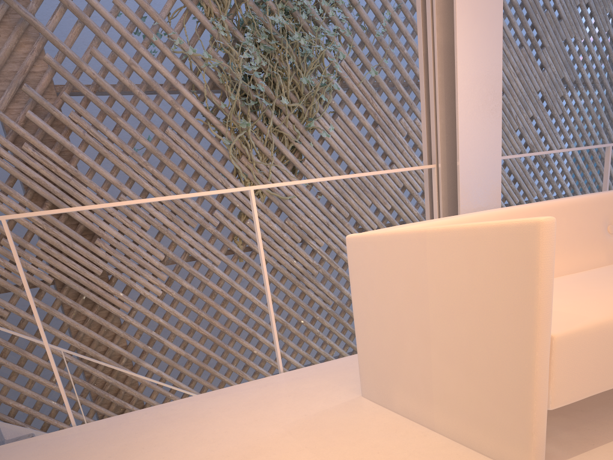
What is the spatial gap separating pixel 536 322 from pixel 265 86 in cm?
254

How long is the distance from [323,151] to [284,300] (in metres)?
0.84

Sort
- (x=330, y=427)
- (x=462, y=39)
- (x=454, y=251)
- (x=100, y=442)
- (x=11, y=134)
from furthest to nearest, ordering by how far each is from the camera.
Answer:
(x=11, y=134) > (x=462, y=39) > (x=100, y=442) > (x=330, y=427) > (x=454, y=251)

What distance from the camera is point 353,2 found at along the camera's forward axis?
131 inches

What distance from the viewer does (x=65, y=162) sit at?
2478 mm

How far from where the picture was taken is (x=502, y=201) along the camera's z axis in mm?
4010

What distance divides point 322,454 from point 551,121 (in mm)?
3946

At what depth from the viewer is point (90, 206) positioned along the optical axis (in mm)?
1218

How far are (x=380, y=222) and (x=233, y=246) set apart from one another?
1.00 meters

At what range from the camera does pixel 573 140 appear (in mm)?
4412

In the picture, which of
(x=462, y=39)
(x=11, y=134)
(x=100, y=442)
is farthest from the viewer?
(x=11, y=134)

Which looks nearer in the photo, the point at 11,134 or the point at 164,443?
the point at 164,443

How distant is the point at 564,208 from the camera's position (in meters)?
1.16

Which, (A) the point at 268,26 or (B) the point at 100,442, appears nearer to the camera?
(B) the point at 100,442

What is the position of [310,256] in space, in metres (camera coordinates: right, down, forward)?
(0.02, 0.15, 3.09)

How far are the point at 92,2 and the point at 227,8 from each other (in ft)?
1.99

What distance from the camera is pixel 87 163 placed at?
8.29ft

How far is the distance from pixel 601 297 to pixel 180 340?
371 cm

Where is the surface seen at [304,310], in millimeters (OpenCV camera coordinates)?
(-10, 470, 3117)

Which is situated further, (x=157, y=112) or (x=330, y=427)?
(x=157, y=112)

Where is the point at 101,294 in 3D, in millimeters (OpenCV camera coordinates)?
(-997, 299, 2479)

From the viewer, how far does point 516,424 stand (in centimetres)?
66

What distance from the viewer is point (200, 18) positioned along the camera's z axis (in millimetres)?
2863
